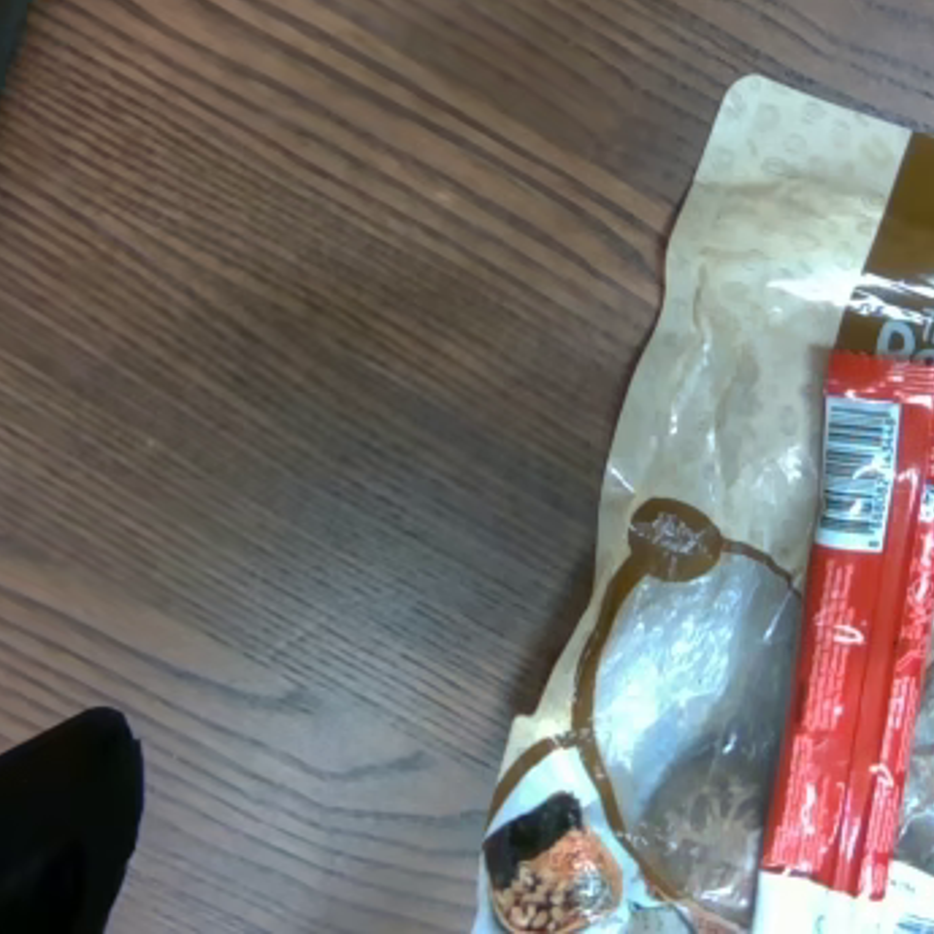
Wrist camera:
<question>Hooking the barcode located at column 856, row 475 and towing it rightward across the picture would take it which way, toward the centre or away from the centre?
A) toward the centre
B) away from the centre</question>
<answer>B)</answer>
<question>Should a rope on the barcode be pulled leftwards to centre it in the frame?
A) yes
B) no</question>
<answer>A)</answer>
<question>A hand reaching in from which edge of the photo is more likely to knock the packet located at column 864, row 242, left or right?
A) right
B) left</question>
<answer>A)</answer>
